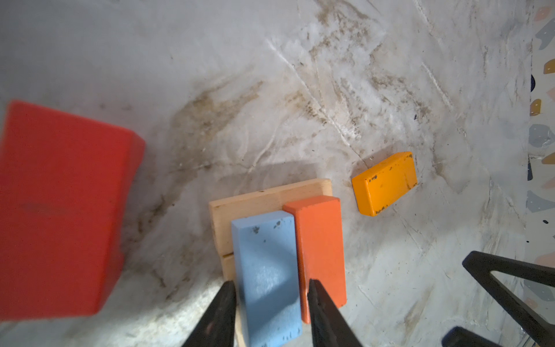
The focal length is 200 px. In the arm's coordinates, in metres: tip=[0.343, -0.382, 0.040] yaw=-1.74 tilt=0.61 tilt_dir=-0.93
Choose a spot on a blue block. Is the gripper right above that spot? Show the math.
Blue block: pixel (264, 243)
Going straight down, the gripper lands at: (272, 294)
Gap right in the image ≈ -0.004 m
Gap up in the image ≈ 0.024 m
Image right, in the arm's axes = (cos(yaw), sin(yaw)) = (cos(-1.74), sin(-1.74)) = (-0.168, -0.986)
Image up, in the arm's axes = (-sin(yaw), cos(yaw)) = (0.986, -0.168)
Move = gap right × image right + gap up × image up = -0.004 × (-0.168, -0.986) + 0.024 × (0.986, -0.168) = (0.024, 0.000) m
Target = tip + move = (0.343, -0.382) + (0.024, 0.000) = (0.367, -0.382) m
Length of the move = √(0.024² + 0.000²) = 0.024 m
Lined up (within 0.02 m)? 0.024 ≥ 0.02, so no
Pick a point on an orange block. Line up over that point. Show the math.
Orange block: pixel (316, 212)
Going straight down, the gripper lands at: (272, 294)
Gap right in the image ≈ 0.026 m
Gap up in the image ≈ 0.035 m
Image right, in the arm's axes = (cos(yaw), sin(yaw)) = (cos(-1.74), sin(-1.74)) = (-0.168, -0.986)
Image up, in the arm's axes = (-sin(yaw), cos(yaw)) = (0.986, -0.168)
Move = gap right × image right + gap up × image up = 0.026 × (-0.168, -0.986) + 0.035 × (0.986, -0.168) = (0.030, -0.032) m
Target = tip + move = (0.343, -0.382) + (0.030, -0.032) = (0.373, -0.414) m
Length of the move = √(0.030² + (-0.032)²) = 0.044 m
Already lined up (within 0.02 m)? 0.044 ≥ 0.02, so no
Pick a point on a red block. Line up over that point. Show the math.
Red block: pixel (70, 159)
Going straight down, the gripper lands at: (272, 294)
Gap right in the image ≈ -0.070 m
Gap up in the image ≈ 0.059 m
Image right, in the arm's axes = (cos(yaw), sin(yaw)) = (cos(-1.74), sin(-1.74)) = (-0.168, -0.986)
Image up, in the arm's axes = (-sin(yaw), cos(yaw)) = (0.986, -0.168)
Move = gap right × image right + gap up × image up = -0.070 × (-0.168, -0.986) + 0.059 × (0.986, -0.168) = (0.070, 0.059) m
Target = tip + move = (0.343, -0.382) + (0.070, 0.059) = (0.413, -0.323) m
Length of the move = √(0.070² + 0.059²) = 0.092 m
Already lined up (within 0.02 m)? 0.092 ≥ 0.02, so no
